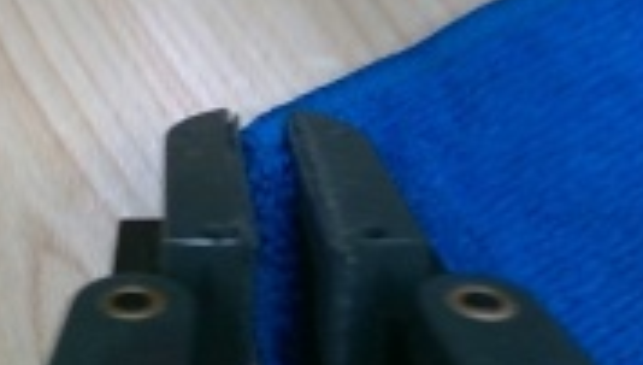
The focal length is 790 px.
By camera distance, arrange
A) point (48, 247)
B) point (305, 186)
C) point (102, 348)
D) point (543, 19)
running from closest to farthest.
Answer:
point (102, 348)
point (305, 186)
point (48, 247)
point (543, 19)

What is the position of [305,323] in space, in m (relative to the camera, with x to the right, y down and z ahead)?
(-0.002, 0.015, 0.088)

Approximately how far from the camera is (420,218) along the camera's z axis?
0.330 ft

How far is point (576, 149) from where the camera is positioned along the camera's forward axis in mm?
106

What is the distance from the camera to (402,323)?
76 millimetres

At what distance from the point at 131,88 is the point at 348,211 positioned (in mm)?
56

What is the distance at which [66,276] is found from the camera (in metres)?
0.111

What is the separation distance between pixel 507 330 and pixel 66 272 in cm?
6.6

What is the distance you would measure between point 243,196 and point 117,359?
0.027 meters

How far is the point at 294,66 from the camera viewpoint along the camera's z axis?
130mm

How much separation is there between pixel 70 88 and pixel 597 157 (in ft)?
0.253

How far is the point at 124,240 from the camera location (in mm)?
86

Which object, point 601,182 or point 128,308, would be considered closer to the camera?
point 128,308

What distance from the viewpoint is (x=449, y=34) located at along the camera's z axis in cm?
13.5

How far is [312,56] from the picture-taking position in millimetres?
131

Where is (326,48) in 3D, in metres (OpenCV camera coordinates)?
(0.001, -0.022, 0.132)

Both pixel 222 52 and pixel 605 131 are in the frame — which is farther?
pixel 222 52

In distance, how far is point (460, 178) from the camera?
0.103 m

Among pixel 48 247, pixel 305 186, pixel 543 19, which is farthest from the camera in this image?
pixel 543 19

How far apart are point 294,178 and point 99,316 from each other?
3.6 centimetres

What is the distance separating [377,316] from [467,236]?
26 mm

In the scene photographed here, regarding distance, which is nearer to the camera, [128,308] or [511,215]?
[128,308]

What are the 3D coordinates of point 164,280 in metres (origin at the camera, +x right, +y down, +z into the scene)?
(-0.015, 0.009, 0.072)
